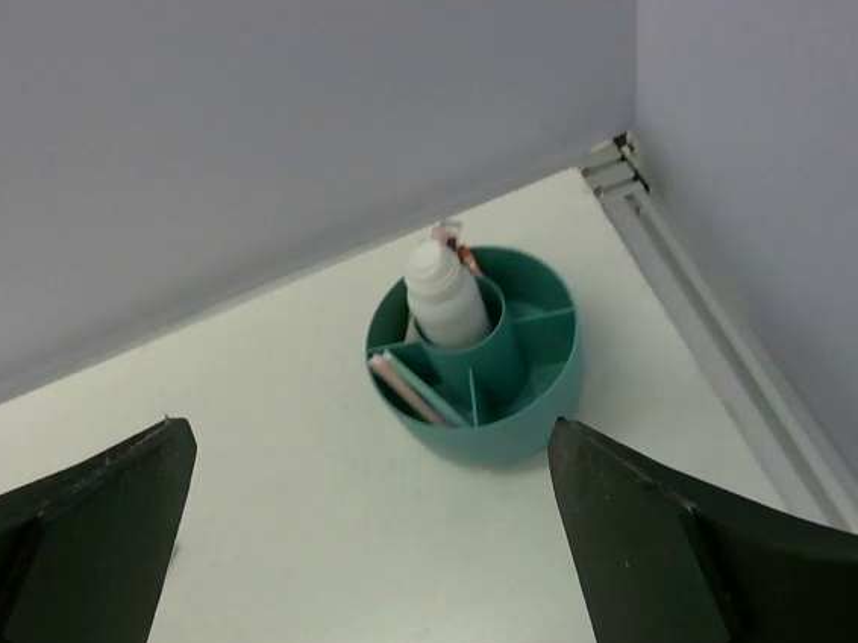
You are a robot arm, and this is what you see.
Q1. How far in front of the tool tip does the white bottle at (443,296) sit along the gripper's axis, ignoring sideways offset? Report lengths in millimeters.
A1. 170 millimeters.

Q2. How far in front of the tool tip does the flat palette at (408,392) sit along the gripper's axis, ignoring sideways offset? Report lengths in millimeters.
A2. 167 millimeters.

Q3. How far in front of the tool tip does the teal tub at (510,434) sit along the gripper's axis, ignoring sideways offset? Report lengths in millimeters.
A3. 126 millimeters.

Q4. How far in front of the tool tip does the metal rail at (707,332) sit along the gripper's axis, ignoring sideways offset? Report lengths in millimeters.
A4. 229 millimeters.

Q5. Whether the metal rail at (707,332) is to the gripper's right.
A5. Yes.

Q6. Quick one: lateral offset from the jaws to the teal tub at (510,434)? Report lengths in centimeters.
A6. Right: 9.0 centimeters.

